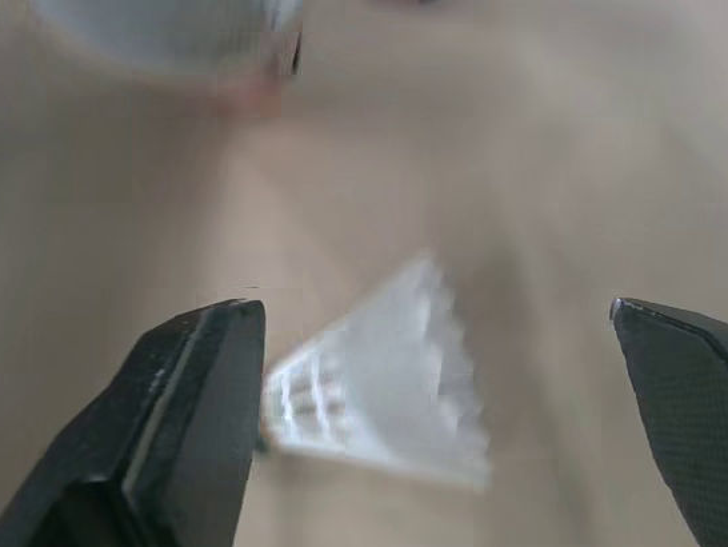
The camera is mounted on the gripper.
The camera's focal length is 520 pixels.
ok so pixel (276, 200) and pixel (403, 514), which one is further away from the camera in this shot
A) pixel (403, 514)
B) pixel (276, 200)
B
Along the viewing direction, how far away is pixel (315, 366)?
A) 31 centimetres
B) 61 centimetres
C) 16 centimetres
C
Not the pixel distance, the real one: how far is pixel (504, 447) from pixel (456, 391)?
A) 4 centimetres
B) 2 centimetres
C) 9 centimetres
B
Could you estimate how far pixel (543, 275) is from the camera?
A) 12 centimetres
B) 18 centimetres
B
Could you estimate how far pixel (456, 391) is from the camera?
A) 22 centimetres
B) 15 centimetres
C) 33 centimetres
B
